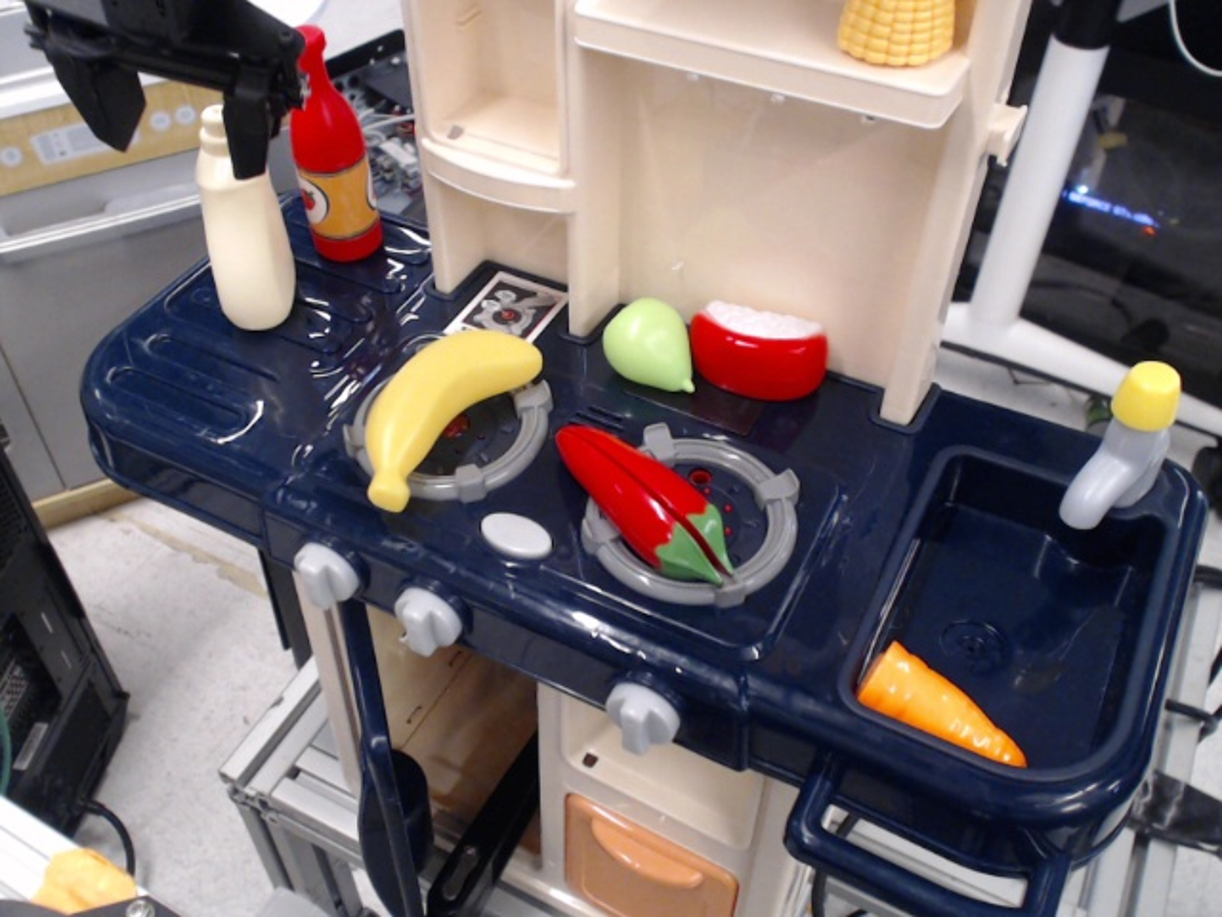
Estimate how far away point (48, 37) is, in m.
0.42
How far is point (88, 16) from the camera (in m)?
0.40
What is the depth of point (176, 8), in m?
0.39
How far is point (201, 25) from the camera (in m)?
0.41
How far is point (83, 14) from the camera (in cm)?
40.2
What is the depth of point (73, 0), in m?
0.40
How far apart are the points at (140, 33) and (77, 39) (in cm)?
3.2
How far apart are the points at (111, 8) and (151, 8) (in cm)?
1.5
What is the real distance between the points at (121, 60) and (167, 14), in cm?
4.6
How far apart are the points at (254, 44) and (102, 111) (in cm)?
7.6
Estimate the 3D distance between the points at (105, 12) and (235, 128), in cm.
5.7
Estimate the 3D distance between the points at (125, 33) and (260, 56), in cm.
4.6
